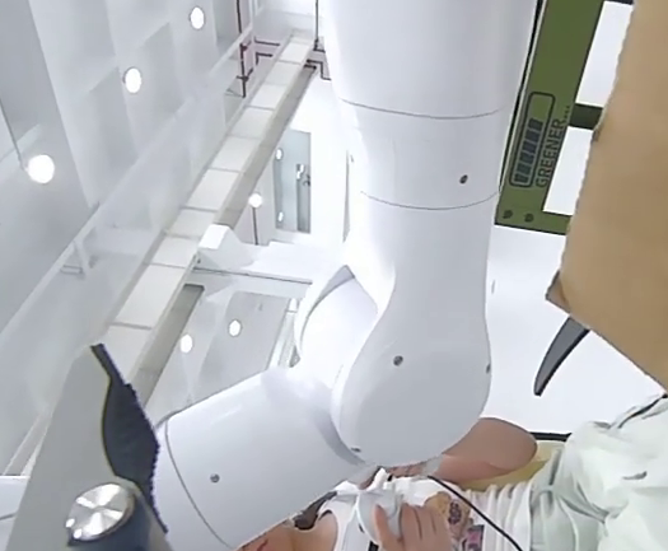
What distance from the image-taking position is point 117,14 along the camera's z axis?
5.730 m

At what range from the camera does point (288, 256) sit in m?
7.077

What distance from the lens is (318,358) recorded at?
14.23 inches

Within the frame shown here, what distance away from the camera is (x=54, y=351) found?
5.289 meters

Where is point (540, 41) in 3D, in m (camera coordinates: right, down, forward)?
(0.185, -0.217, 0.547)

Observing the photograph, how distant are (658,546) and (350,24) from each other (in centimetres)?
44.0

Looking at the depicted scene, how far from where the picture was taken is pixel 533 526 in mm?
681

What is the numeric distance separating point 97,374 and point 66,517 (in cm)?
2.8

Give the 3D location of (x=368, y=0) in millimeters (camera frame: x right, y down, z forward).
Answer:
(12, -104, 235)

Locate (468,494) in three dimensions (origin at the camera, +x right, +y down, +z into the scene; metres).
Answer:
(0.185, 0.317, 0.843)

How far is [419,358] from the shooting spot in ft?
1.061

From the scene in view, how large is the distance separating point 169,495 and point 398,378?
0.143m

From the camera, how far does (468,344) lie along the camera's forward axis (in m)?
0.326

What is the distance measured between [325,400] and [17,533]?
27.0 centimetres

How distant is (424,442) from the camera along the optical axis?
0.357 meters

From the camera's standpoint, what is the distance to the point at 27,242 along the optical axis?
17.447 feet
